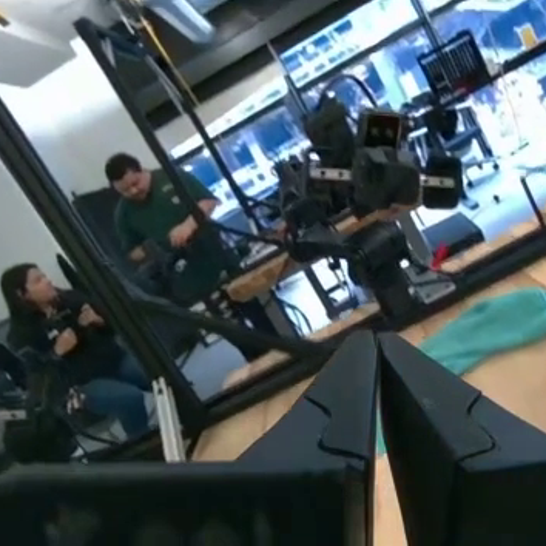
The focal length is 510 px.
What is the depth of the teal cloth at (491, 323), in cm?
59.8
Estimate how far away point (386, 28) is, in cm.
414.3
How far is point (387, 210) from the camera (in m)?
0.56
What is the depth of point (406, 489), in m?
0.08
